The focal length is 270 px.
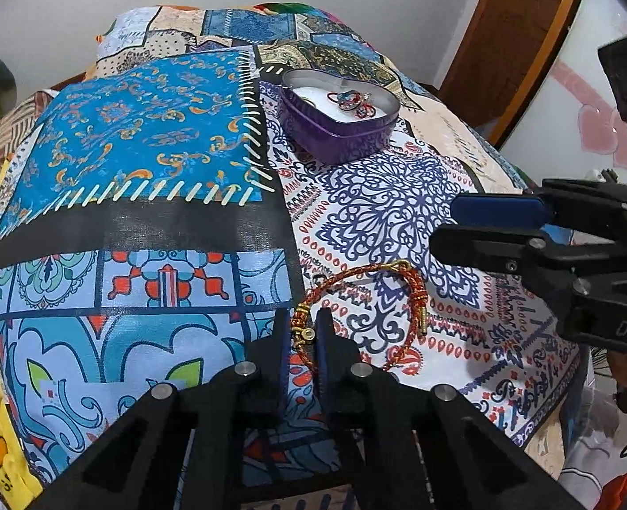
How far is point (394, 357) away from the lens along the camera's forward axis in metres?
0.11

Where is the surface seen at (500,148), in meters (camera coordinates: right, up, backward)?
(0.920, 0.509, -1.026)

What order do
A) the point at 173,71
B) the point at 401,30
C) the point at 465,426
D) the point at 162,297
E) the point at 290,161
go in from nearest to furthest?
the point at 465,426, the point at 162,297, the point at 290,161, the point at 173,71, the point at 401,30

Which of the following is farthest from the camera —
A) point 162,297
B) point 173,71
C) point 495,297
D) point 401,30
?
point 401,30

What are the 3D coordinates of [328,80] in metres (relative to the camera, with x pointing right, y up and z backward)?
(0.015, 0.155, -0.206)

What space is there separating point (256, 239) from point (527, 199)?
13.6 cm

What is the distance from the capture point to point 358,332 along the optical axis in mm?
123

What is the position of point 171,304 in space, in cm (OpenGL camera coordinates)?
(-6.0, -2.1, -10.2)

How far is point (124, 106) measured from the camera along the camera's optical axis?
0.17m

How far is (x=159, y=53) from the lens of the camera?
0.37m

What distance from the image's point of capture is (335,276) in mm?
138

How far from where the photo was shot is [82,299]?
0.276 ft

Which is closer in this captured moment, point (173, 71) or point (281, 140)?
point (281, 140)

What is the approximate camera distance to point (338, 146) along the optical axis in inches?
6.65

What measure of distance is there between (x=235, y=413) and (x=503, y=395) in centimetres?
11.4

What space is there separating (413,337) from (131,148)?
0.19 m

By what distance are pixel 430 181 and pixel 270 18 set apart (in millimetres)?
741

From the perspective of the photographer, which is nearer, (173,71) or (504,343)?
(504,343)

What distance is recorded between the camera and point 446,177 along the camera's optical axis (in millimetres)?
186

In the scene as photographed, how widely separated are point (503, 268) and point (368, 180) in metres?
0.10

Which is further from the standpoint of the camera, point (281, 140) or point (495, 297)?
point (281, 140)

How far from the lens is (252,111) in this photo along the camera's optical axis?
0.603ft

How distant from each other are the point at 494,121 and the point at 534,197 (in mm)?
1878
